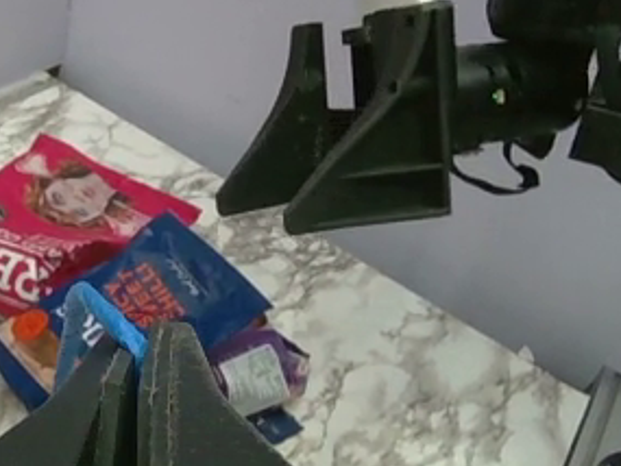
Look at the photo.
Question: Please tell me the depth of pixel x=417, y=401 as seen from the camera. Give it in cm. Round it. Digits only.
Answer: 80

Question: please estimate depth for pixel x=519, y=207
Give it in cm. Round it. Digits only.
Answer: 89

Question: Can you tell how far pixel x=186, y=48 is from the camera? Give it in cm. Round it. Digits only.
Answer: 99

Question: Give me the range from the camera to pixel x=548, y=336. Give it in cm. Round it. Digits only.
Answer: 94

Question: What is the distance between the camera and pixel x=197, y=151? Give it in cm. Round it. Digits only.
Answer: 104

Question: Work out how far pixel x=563, y=247 is from the camera's viewpoint. Give it in cm. Round it. Digits only.
Answer: 89

